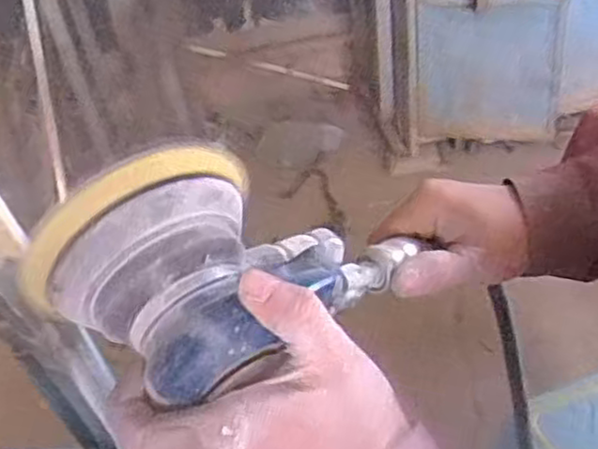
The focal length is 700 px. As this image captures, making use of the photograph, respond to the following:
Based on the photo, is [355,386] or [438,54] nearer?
[355,386]

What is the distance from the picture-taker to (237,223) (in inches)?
13.73

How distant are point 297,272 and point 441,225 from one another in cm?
11.7

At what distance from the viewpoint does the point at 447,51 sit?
246.0 centimetres

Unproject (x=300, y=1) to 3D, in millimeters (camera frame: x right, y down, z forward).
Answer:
(8, -865, 2727)

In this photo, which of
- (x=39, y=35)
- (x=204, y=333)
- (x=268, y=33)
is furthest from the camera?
(x=268, y=33)

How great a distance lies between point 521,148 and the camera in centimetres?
278.1

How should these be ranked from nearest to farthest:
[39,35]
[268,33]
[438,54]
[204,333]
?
[204,333] < [39,35] < [438,54] < [268,33]

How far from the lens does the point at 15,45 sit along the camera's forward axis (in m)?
2.598

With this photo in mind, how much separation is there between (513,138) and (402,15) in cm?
73.6

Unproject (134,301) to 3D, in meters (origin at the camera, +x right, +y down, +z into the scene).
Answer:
(-0.072, 0.034, 0.315)

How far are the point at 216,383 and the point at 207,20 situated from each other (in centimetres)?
264.1

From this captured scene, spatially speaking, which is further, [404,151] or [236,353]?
[404,151]

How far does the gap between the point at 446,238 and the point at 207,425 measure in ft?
0.629

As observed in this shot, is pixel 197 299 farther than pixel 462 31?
No

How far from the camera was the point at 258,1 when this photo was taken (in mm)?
2718

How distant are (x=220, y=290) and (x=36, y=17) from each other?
214.2cm

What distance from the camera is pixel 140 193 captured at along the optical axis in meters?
0.310

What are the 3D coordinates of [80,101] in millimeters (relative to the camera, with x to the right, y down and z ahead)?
(-751, -421, 2463)

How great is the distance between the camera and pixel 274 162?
8.924ft

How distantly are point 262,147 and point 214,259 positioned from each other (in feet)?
8.032

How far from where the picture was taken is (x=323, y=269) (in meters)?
0.349

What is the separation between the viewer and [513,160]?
2.792 m
